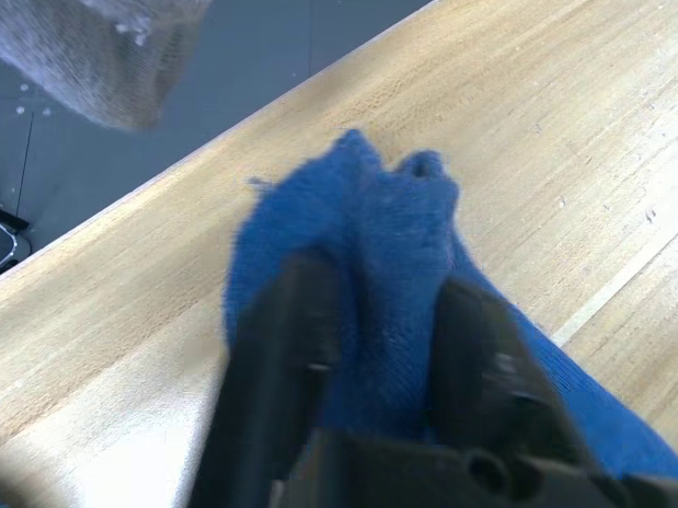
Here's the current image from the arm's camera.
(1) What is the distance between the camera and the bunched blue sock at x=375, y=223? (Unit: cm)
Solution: 8.9
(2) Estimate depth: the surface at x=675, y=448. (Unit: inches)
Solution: 5.1
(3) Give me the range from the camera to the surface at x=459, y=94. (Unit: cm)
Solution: 16.0
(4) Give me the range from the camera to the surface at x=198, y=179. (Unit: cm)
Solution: 14.8
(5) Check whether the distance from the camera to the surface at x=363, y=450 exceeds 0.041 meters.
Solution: yes
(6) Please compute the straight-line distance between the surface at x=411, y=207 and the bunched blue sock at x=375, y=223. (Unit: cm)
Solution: 0.8
